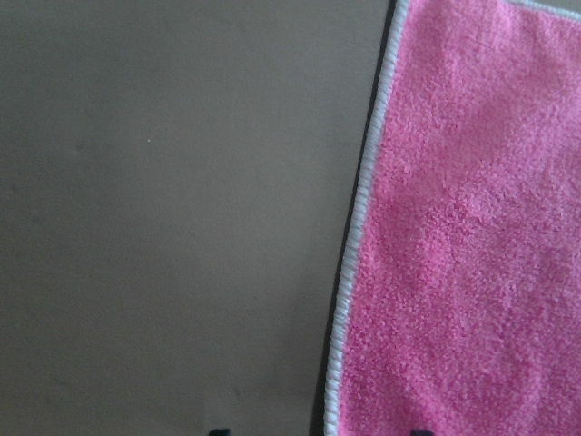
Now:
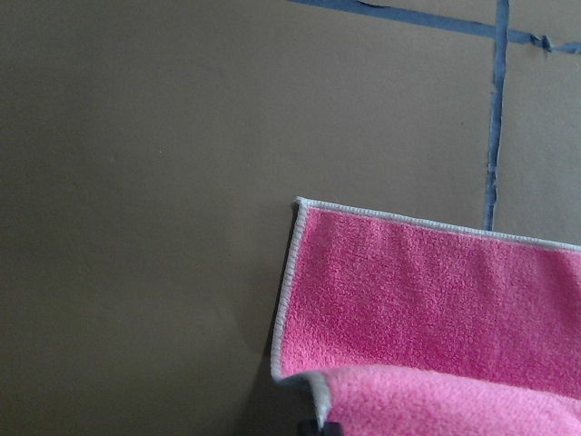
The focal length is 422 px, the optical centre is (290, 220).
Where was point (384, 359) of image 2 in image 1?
out of view
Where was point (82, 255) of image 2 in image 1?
[19, 302]
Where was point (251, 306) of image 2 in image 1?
[288, 381]
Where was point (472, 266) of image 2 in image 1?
out of view
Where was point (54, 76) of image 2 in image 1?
out of view
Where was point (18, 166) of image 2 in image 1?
out of view
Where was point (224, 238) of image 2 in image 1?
[245, 273]
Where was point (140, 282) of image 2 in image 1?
[112, 345]
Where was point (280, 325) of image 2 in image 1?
[335, 412]
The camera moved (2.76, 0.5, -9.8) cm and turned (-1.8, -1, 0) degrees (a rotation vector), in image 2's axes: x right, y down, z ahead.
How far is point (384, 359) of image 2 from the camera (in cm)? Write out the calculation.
Same point in image 1: out of view, so can't triangulate
Depth ≈ 27.6 cm
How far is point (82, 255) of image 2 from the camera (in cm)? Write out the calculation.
Same point in image 1: (19, 302)
Lens distortion: small
Corrected for the turn = (19, 302) rotated by (1.8, 1, 0) degrees = (31, 288)
Parallax in x = 31 - 82 = -51 px
Pixels from centre = 31 - 290 = -259 px
Depth = (focal length · move right - pixels from centre · move ahead) / parallax = (422 · 2.76 - (-259) · (-9.8)) / (-51) = (1164.72 - 2538.2) / (-51) = -1373.48 / (-51) = 26.9 cm
